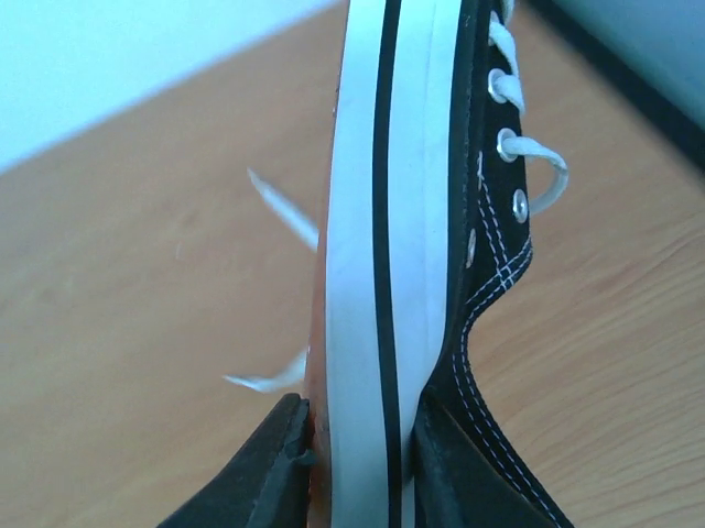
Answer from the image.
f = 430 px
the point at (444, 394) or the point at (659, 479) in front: the point at (444, 394)
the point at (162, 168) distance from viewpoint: 0.42 metres
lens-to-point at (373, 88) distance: 0.08 metres
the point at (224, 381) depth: 0.30 metres
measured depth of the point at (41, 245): 0.41 metres
